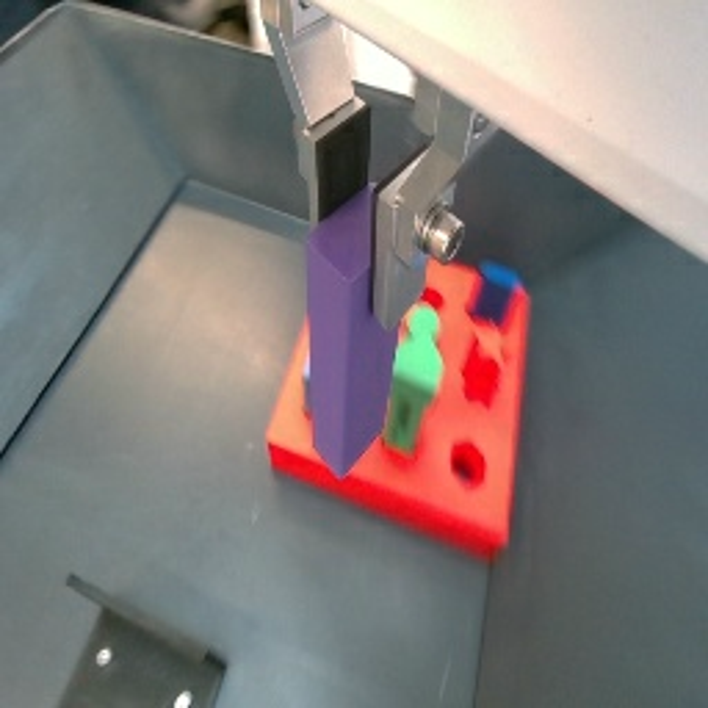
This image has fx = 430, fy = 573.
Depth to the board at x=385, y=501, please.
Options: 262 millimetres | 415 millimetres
415 millimetres

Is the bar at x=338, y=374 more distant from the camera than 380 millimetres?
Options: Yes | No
No

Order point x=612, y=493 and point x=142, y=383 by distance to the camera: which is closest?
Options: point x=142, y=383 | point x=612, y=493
point x=612, y=493

